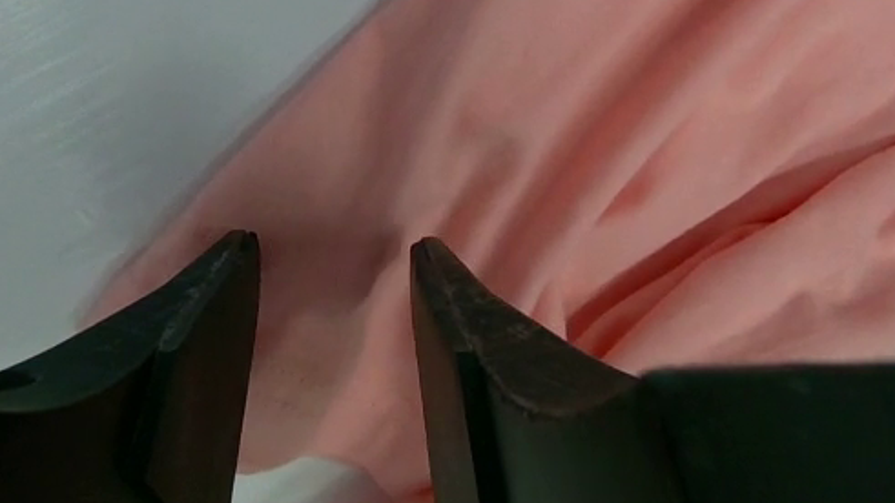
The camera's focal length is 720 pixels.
Check the distance from my fingertips to the cloth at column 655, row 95.
(A) 11.7 cm
(B) 7.8 cm

B

